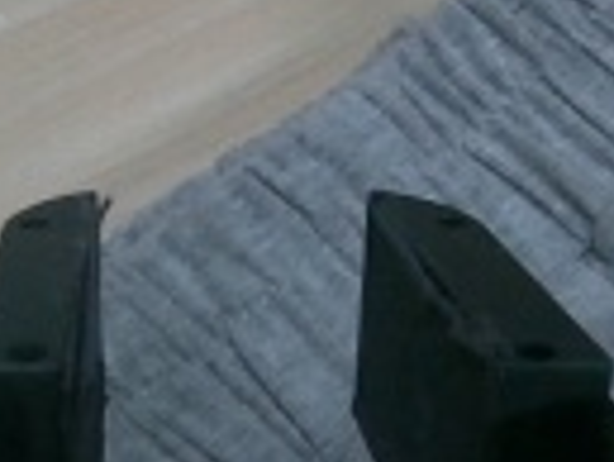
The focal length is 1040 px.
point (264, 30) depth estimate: 20.9 cm
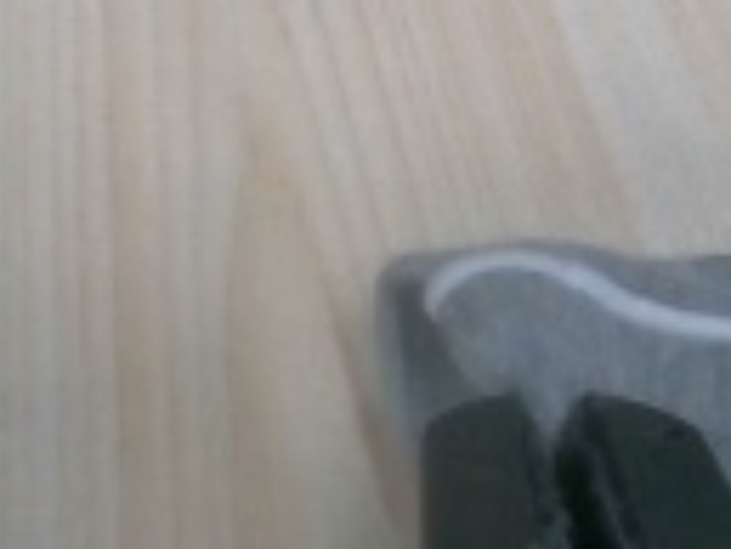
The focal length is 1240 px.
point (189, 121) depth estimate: 15.3 cm
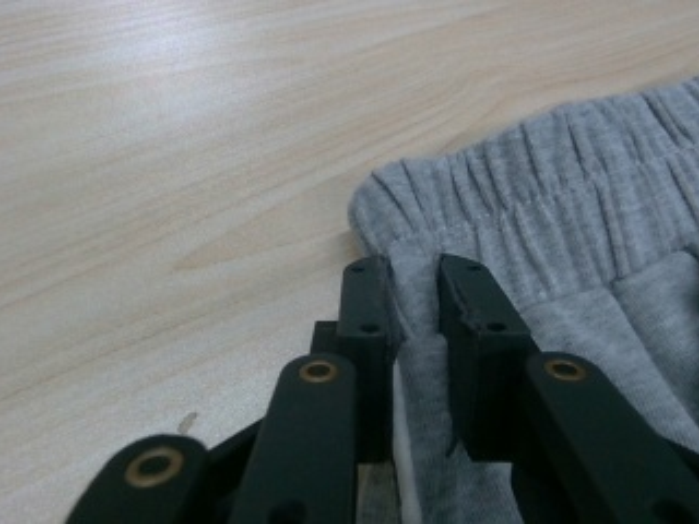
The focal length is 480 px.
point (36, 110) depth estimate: 13.9 cm
